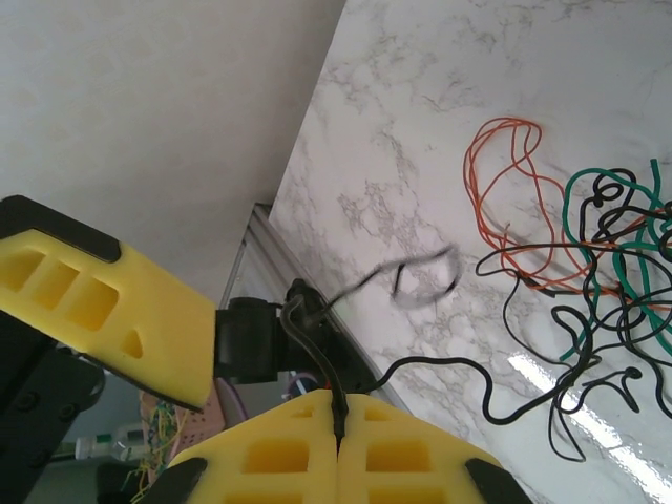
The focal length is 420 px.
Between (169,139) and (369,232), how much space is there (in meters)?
0.341

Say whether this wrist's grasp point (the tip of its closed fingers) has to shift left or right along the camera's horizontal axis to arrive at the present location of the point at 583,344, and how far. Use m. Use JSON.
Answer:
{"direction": "right", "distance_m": 0.161}

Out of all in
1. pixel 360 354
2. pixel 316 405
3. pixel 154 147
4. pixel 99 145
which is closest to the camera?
pixel 316 405

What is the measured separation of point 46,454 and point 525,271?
29.7cm

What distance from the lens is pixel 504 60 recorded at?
0.342m

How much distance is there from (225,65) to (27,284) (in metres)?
0.562

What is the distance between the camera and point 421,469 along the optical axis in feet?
0.232

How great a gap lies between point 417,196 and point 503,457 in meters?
0.235

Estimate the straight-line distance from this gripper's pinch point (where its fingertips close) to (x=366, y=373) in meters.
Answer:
0.356

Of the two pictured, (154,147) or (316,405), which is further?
(154,147)

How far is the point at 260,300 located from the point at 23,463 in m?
0.316

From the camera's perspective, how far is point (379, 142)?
46.6 cm

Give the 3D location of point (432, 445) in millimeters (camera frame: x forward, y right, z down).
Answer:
(68, 16, 31)

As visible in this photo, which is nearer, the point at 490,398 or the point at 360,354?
the point at 490,398

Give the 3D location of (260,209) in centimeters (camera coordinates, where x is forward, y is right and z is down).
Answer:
(71.1, -12.9, -7.9)

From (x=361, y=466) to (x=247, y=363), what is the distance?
0.363 m

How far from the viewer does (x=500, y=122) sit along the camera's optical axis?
33.9cm

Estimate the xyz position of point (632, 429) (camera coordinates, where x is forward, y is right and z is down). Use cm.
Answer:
(24.2, 17.5, 10.3)

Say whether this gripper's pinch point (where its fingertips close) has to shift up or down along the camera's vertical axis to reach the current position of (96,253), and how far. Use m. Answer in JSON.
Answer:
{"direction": "up", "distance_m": 0.036}

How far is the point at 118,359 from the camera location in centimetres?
9.0

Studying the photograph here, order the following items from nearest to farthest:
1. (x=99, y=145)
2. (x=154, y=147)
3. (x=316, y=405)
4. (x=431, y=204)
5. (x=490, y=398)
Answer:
(x=316, y=405) → (x=490, y=398) → (x=431, y=204) → (x=99, y=145) → (x=154, y=147)

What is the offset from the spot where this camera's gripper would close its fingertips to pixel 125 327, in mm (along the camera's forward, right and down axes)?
(0, -48, -19)

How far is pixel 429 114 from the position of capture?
0.406 metres

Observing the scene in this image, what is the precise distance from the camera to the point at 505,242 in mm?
323

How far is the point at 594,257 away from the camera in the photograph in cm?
26.2

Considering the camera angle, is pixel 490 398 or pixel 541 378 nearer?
pixel 541 378

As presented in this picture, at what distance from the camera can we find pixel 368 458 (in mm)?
74
